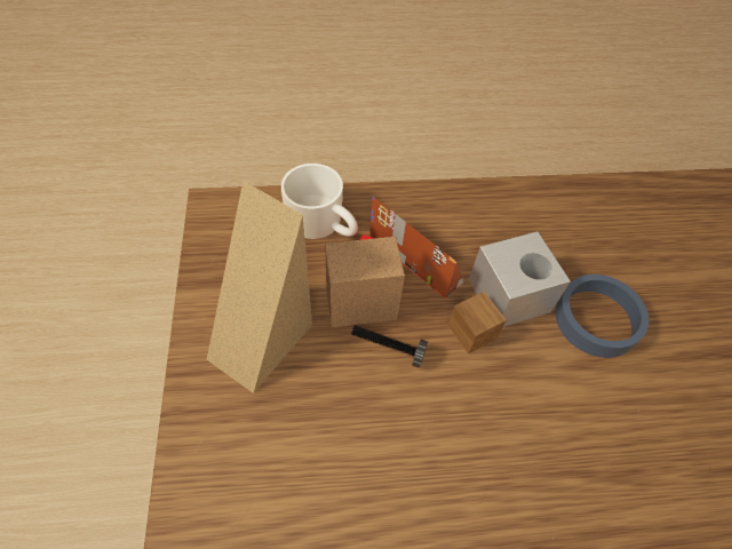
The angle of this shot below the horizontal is 56 deg.
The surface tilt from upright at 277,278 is 27 deg.
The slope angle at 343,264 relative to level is 0 deg.
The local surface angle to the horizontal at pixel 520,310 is 90 deg.
